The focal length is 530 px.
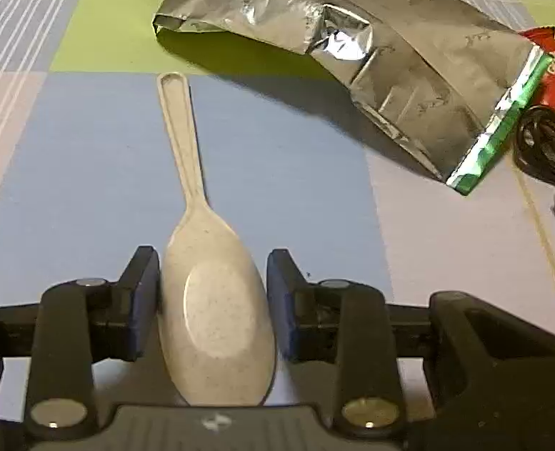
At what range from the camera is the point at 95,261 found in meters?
0.178

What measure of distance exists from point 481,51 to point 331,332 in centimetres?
16.2

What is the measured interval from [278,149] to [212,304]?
0.094m

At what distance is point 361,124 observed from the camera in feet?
0.759

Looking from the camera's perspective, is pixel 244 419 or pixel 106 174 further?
pixel 106 174

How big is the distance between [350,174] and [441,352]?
0.428ft

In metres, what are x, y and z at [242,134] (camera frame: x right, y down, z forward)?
(-0.015, -0.038, 0.221)

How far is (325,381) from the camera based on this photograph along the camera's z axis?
0.512ft

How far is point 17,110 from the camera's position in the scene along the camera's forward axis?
0.219 metres

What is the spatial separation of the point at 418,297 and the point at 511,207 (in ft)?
0.211

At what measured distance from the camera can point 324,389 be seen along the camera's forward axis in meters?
0.154

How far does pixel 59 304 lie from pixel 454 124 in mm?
172

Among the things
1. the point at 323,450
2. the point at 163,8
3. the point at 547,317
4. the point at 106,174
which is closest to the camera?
the point at 323,450

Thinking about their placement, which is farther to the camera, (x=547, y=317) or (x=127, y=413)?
(x=547, y=317)

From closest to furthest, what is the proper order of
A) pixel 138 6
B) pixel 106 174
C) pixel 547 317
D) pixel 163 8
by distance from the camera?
pixel 547 317
pixel 106 174
pixel 163 8
pixel 138 6

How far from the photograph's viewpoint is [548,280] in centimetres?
18.8

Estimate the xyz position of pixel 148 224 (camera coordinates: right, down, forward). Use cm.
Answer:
(-4.6, 0.0, 19.0)

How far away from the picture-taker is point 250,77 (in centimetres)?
24.5

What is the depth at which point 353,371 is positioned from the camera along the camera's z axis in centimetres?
7.8

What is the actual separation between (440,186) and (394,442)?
0.164 meters

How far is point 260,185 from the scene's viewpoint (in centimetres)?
20.6

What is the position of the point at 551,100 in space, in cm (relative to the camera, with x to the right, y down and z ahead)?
(13.4, -5.4, 22.9)

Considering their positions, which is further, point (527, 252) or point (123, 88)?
point (123, 88)
